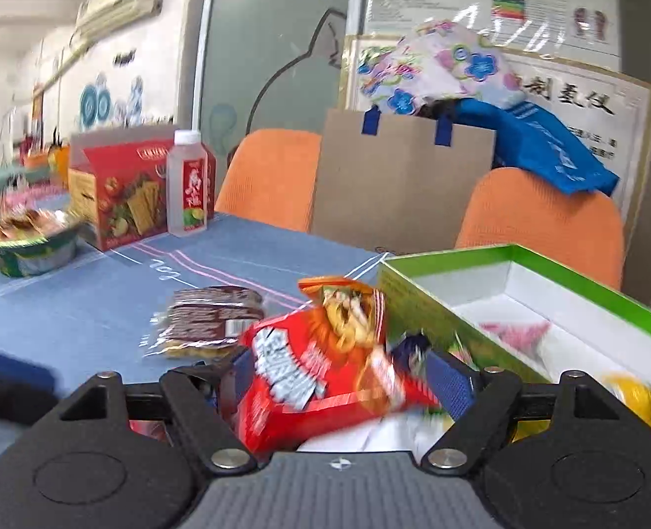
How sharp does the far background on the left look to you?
The far background on the left looks somewhat soft and blurry.
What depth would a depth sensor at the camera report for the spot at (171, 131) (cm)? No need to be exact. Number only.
55
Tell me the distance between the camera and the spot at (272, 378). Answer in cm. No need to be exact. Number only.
19
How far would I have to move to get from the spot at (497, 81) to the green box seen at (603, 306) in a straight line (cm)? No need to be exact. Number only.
68
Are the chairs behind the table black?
No, they're orange.
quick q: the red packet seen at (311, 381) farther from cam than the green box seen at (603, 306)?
no
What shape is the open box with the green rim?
The open box is rectangular.
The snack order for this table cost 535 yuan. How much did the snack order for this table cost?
535 yuan
